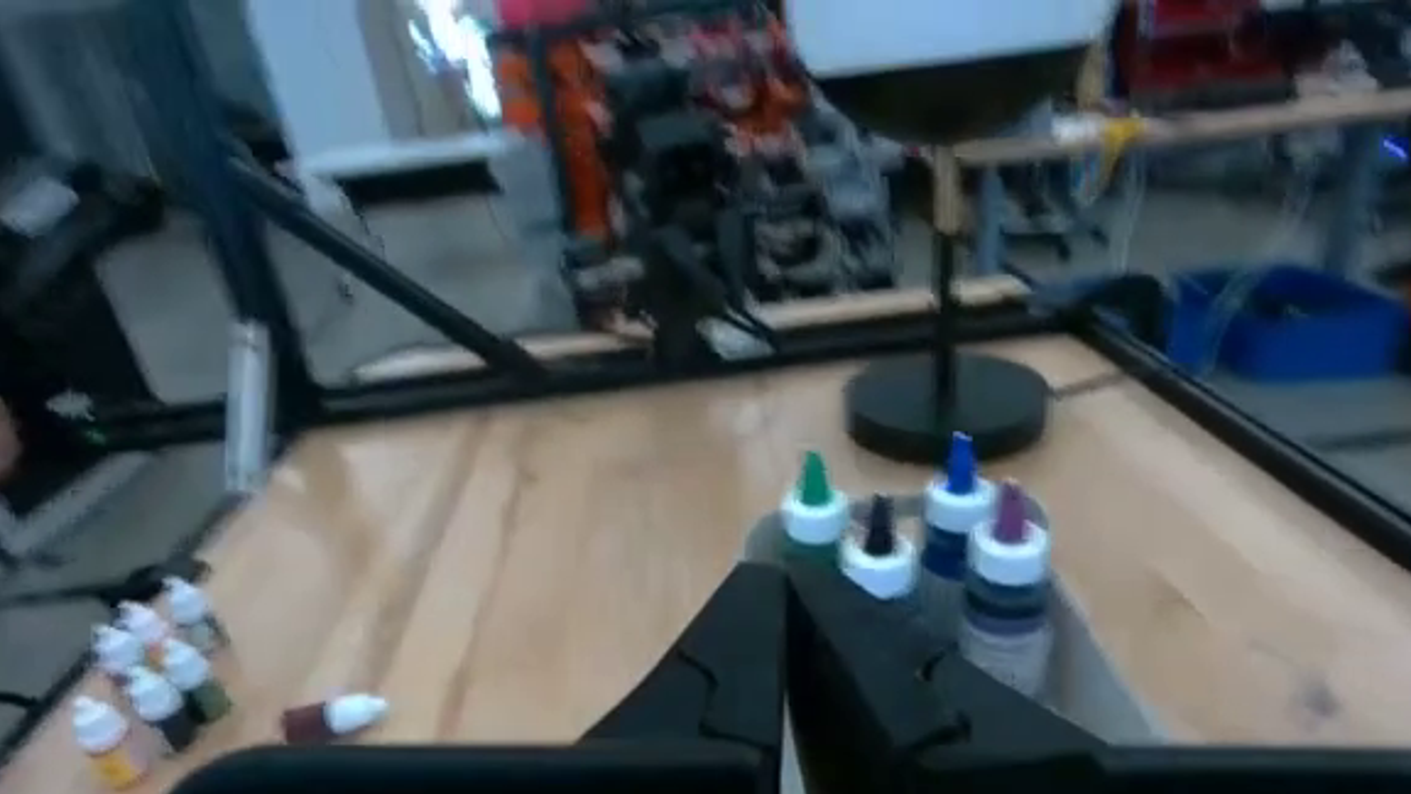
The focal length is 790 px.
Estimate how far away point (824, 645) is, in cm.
8.0
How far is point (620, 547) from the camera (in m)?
0.511
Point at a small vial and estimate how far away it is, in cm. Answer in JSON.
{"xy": [118, 756], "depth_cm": 37.1}
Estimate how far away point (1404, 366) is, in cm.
230.8
